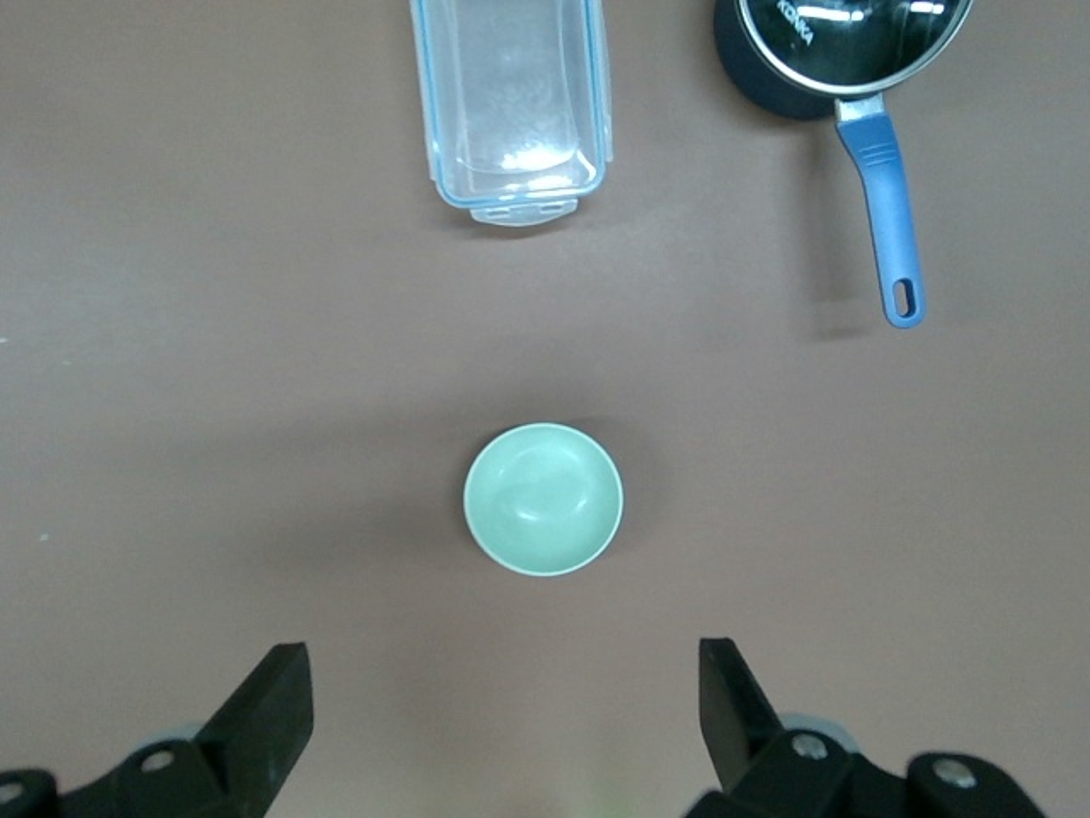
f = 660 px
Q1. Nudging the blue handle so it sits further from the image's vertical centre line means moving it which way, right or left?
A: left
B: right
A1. B

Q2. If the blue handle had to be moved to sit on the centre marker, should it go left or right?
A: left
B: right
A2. A

